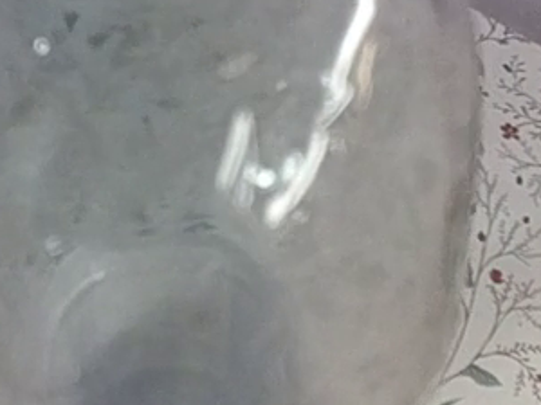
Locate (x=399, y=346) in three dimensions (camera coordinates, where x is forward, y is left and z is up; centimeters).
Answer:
(36.5, -7.9, -8.8)

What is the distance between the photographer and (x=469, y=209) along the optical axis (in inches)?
17.25

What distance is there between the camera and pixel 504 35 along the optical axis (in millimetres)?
571

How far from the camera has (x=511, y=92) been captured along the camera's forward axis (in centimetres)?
52.4

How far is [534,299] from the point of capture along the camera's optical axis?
407 mm

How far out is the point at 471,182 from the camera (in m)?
0.453

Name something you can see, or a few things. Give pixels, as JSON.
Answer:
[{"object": "raised Pepsi bottle", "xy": [152, 191]}]

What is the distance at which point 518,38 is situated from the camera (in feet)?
1.883

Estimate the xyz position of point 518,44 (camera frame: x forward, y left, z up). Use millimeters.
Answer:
(569, -252, 148)

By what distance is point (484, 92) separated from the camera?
513 millimetres

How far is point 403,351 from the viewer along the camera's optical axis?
0.365 m
